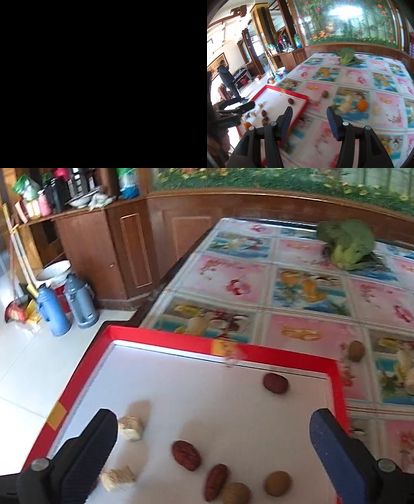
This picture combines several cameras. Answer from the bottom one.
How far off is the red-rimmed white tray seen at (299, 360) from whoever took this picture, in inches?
The camera is 10.0 in from the red-rimmed white tray seen at (299, 360).
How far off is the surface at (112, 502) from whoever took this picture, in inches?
The camera is 6.5 in from the surface at (112, 502).
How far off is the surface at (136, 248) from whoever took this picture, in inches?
The camera is 55.9 in from the surface at (136, 248).
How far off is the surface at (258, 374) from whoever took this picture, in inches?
The camera is 10.4 in from the surface at (258, 374).
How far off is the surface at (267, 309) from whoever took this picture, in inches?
The camera is 14.1 in from the surface at (267, 309).
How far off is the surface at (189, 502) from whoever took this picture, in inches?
The camera is 6.6 in from the surface at (189, 502).
